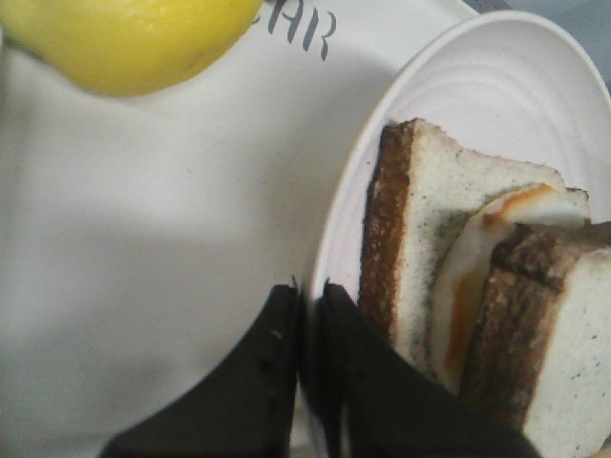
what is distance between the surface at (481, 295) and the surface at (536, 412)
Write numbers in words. Three centimetres
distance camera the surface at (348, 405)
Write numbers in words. Seven centimetres
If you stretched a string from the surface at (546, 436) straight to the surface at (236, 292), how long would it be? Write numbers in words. Twelve centimetres
